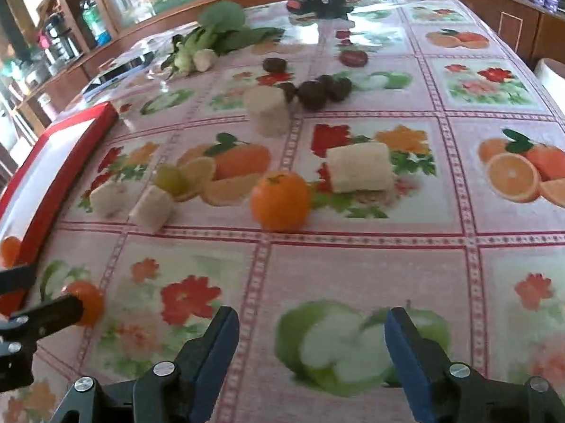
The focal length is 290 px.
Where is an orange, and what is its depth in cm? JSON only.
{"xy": [280, 200], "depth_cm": 15.8}
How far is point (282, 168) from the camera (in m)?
0.206
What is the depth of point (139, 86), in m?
0.366
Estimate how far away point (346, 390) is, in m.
0.123
